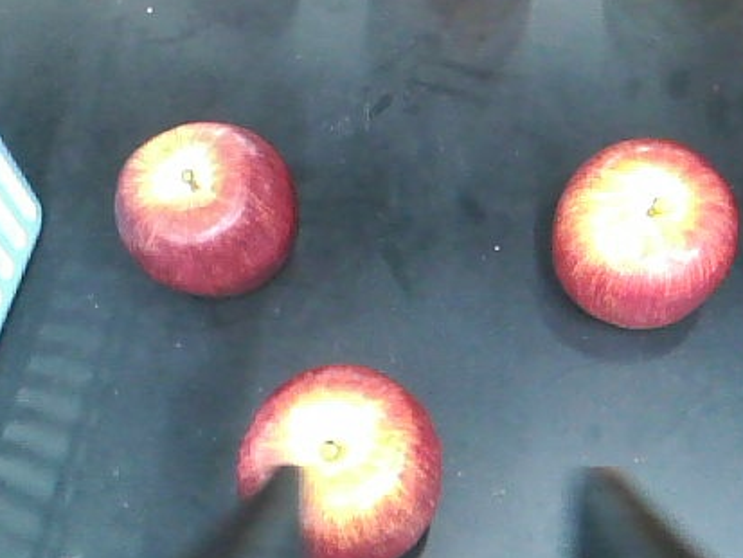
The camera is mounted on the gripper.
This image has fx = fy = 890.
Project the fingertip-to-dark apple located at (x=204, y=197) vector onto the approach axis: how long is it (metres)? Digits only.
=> 0.271
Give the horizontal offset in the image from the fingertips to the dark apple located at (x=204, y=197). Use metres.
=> 0.102 left
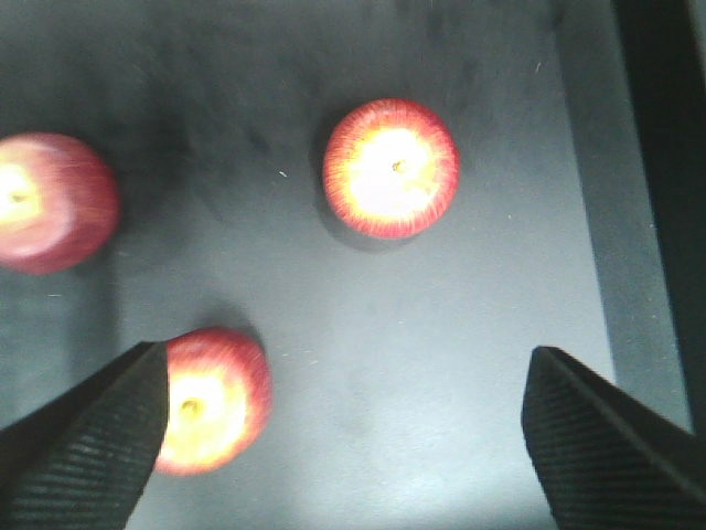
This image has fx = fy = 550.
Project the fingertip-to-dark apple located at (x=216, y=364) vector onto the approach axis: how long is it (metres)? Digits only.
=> 0.141
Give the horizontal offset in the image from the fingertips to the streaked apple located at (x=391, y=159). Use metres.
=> 0.021 right
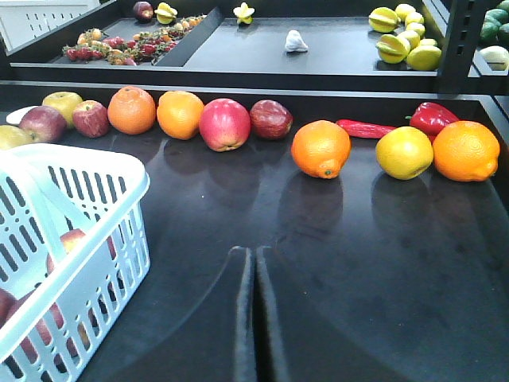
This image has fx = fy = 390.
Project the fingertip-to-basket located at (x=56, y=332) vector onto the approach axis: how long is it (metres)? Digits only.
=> 0.170
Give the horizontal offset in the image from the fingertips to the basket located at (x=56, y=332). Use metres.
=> 0.169 left
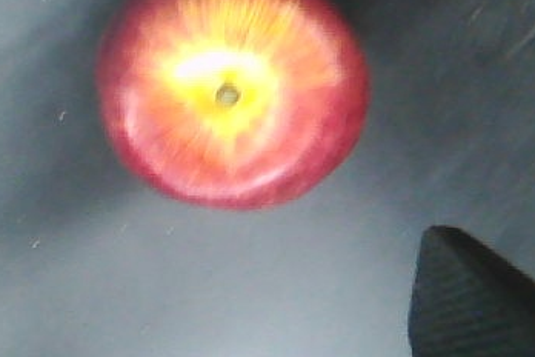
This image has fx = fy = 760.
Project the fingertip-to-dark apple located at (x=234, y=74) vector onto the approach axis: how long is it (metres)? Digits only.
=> 0.092
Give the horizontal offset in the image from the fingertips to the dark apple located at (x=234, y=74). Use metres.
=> 0.013 right
